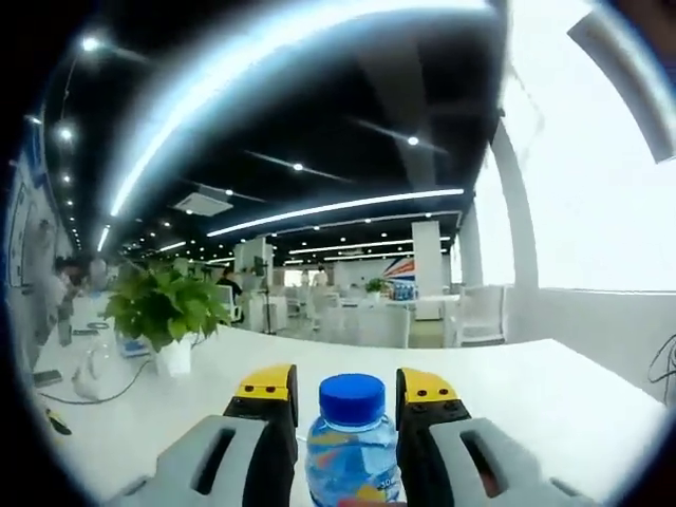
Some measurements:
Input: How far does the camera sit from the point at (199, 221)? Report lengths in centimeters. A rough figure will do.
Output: The depth of the point at (199, 221) is 418 cm.
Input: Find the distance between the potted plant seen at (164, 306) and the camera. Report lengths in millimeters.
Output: The potted plant seen at (164, 306) appears at a camera distance of 387 mm.
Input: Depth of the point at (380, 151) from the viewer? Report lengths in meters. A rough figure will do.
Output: The point at (380, 151) lies at roughly 2.87 m from the camera.
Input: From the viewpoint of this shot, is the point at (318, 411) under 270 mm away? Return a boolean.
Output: False
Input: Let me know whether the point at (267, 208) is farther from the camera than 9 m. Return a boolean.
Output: False
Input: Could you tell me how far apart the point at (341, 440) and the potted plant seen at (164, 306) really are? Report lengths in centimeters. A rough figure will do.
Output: The distance from the point at (341, 440) to the potted plant seen at (164, 306) is 51 cm.
